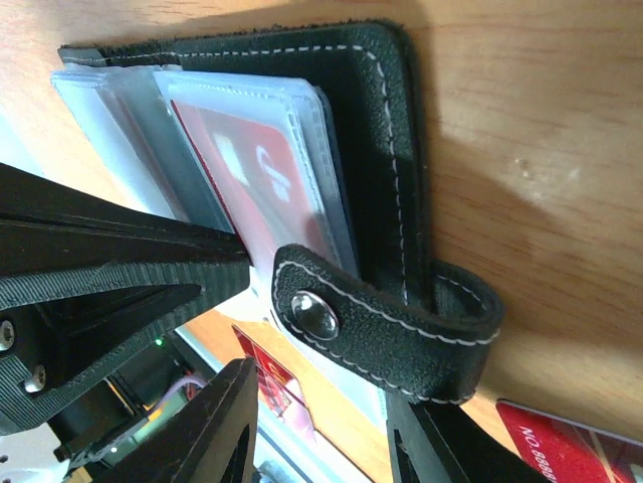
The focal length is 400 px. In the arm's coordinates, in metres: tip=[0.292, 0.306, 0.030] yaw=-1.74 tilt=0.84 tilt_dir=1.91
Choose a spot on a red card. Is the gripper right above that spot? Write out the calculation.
Red card: pixel (570, 452)
Where the gripper would land: (371, 329)
Gap right in the picture ≈ 0.047 m
Gap up in the picture ≈ 0.009 m (measured parallel to the ground, though from here the point appears below the landing spot)
Picture right, in the arm's axes = (cos(yaw), sin(yaw)) = (cos(-1.74), sin(-1.74)) = (-0.168, -0.986)
Picture up, in the arm's axes = (-sin(yaw), cos(yaw)) = (0.986, -0.168)
Move = gap right × picture right + gap up × picture up = 0.047 × (-0.168, -0.986) + 0.009 × (0.986, -0.168) = (0.001, -0.048) m
New position = tip + move = (0.292, 0.306) + (0.001, -0.048) = (0.293, 0.258) m
Length of the move = √(0.001² + (-0.048)²) = 0.048 m
Lined up (within 0.02 m)? 0.048 ≥ 0.02, so no
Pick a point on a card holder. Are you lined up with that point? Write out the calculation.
Card holder: pixel (420, 319)
Where the gripper would land: (371, 329)
Gap right in the picture ≈ 0.018 m
Gap up in the picture ≈ 0.045 m
Picture right, in the arm's axes = (cos(yaw), sin(yaw)) = (cos(-1.74), sin(-1.74)) = (-0.168, -0.986)
Picture up, in the arm's axes = (-sin(yaw), cos(yaw)) = (0.986, -0.168)
Move = gap right × picture right + gap up × picture up = 0.018 × (-0.168, -0.986) + 0.045 × (0.986, -0.168) = (0.041, -0.025) m
New position = tip + move = (0.292, 0.306) + (0.041, -0.025) = (0.333, 0.281) m
Length of the move = √(0.041² + (-0.025)²) = 0.048 m
Lined up (within 0.02 m)? 0.048 ≥ 0.02, so no
